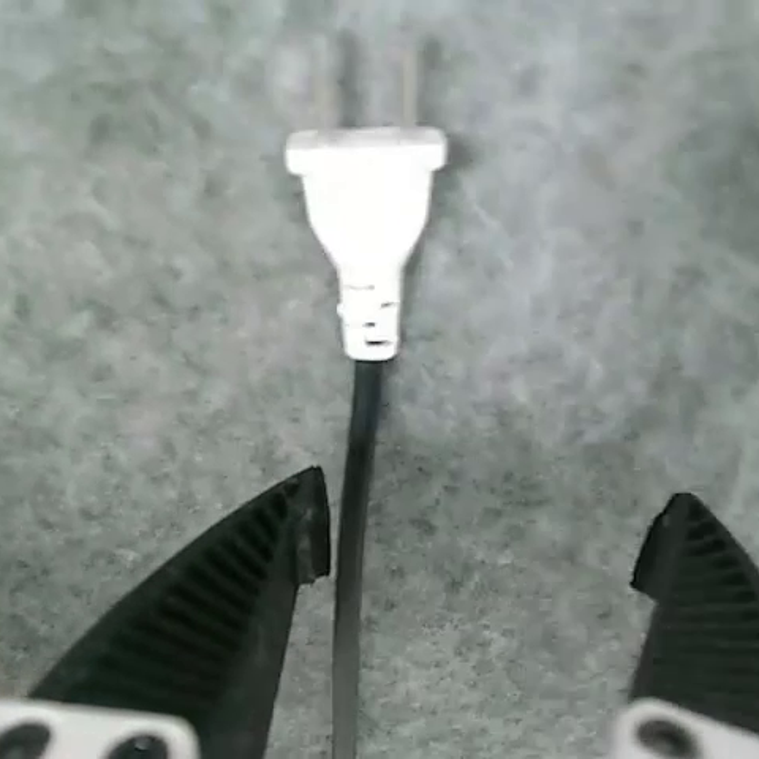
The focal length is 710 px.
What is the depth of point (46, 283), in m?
0.121
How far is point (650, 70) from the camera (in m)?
0.117
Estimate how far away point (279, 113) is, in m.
0.114
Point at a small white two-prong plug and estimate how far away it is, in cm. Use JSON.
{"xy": [366, 177], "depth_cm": 10.7}
